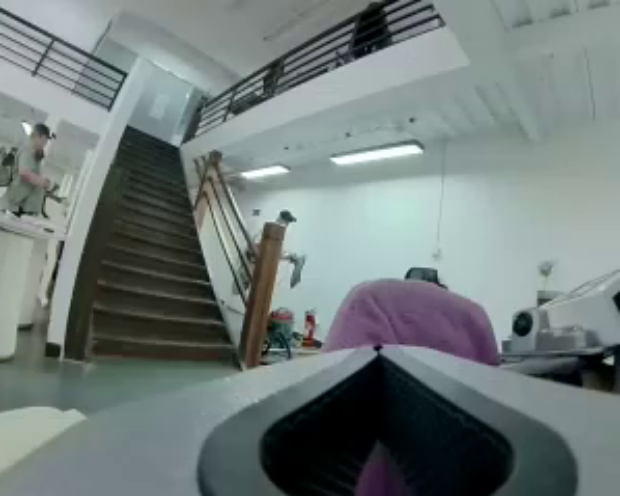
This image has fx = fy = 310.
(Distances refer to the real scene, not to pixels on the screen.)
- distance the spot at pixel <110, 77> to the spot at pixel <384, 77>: 5.48 meters
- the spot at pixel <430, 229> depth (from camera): 3.13 meters
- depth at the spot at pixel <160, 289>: 3.14 meters
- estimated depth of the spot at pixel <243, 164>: 5.45 meters
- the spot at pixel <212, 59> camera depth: 6.24 meters
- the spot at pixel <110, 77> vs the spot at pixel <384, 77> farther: the spot at pixel <110, 77>
